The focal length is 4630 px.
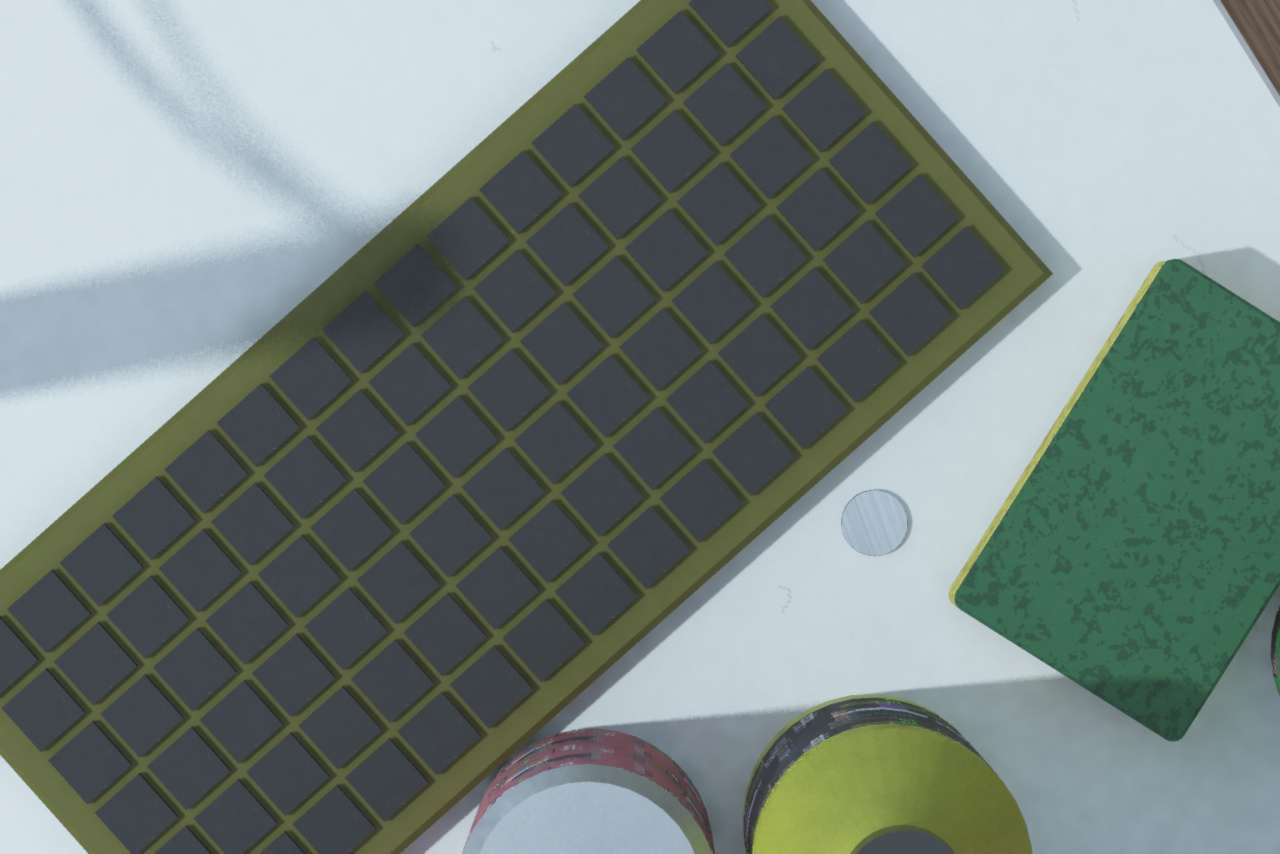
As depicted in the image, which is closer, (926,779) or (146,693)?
(926,779)

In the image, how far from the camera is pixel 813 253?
125.7 cm

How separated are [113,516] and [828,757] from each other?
226mm

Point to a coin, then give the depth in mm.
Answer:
(874, 522), 1270 mm

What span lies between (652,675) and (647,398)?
0.078 meters

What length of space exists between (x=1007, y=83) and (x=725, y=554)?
0.151 metres

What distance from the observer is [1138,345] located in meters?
1.241

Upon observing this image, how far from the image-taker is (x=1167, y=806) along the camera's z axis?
1273 mm

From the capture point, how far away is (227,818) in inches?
49.45

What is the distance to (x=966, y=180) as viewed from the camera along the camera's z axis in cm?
125.8

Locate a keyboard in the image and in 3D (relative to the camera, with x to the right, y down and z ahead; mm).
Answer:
(497,444), at (-39, 5, 1258)

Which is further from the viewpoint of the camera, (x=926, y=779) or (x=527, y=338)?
(x=527, y=338)

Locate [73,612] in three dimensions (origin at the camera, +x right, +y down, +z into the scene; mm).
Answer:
(-153, 50, 1255)

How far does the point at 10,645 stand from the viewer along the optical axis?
4.119ft

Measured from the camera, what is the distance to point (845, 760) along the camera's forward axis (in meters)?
1.142

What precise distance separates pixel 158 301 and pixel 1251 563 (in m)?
0.306

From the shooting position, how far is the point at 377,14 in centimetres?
127.0

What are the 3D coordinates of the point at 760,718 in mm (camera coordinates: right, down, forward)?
(33, 80, 1273)
